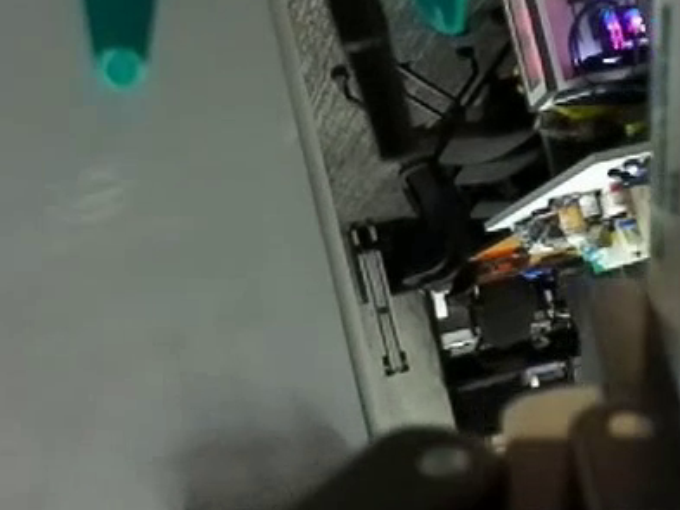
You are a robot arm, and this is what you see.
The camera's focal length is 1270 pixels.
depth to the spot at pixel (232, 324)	1.66 m
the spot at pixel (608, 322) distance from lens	0.15 m
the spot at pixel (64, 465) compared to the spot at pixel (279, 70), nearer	the spot at pixel (64, 465)
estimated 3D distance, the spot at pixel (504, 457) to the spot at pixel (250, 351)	1.57 m
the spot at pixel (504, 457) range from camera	0.12 m
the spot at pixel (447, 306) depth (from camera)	5.43 m
